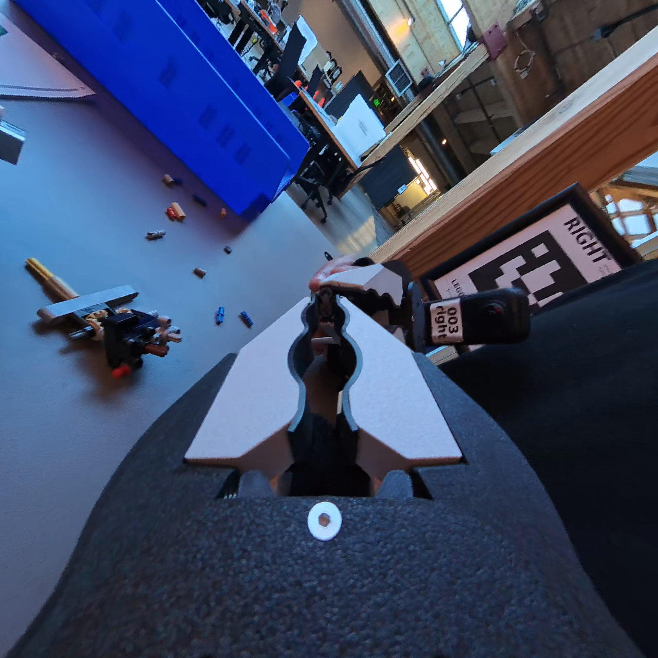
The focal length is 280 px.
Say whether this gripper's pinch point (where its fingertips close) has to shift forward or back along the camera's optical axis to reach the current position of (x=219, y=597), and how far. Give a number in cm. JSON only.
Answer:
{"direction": "back", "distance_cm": 11.1}

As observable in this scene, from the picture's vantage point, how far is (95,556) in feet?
0.158

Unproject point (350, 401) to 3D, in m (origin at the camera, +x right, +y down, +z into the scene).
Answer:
(0.006, 0.021, 0.078)

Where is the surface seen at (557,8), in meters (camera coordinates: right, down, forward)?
(2.698, -3.787, 3.261)

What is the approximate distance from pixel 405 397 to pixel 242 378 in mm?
49

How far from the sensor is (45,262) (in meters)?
0.162

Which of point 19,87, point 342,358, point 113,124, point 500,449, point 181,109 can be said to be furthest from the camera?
point 181,109

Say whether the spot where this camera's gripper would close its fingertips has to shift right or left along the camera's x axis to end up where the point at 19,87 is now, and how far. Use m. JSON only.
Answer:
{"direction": "left", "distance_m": 0.236}

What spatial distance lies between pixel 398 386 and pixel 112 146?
1.108 feet

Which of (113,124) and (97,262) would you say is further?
(113,124)

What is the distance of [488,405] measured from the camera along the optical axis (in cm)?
26.4

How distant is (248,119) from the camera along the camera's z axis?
0.962ft

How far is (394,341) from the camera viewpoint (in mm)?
102

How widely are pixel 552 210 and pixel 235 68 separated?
58.5 cm

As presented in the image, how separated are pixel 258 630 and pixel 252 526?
0.043 feet

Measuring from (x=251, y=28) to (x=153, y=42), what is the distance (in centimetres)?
498.4

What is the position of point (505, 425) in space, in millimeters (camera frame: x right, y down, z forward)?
(154, 84, 242)

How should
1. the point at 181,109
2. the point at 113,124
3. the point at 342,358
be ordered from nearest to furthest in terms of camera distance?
the point at 342,358
the point at 113,124
the point at 181,109

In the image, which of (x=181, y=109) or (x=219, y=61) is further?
(x=219, y=61)

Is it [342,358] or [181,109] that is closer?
[342,358]

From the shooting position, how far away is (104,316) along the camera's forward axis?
162mm

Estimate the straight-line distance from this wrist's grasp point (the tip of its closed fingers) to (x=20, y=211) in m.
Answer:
0.195

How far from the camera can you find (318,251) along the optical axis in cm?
54.0

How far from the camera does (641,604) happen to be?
0.143 metres

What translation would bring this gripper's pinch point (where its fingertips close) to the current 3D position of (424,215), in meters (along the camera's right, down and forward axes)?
(0.278, -0.317, 0.651)

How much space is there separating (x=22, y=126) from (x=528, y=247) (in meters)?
0.680

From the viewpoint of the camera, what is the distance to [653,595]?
0.142 metres
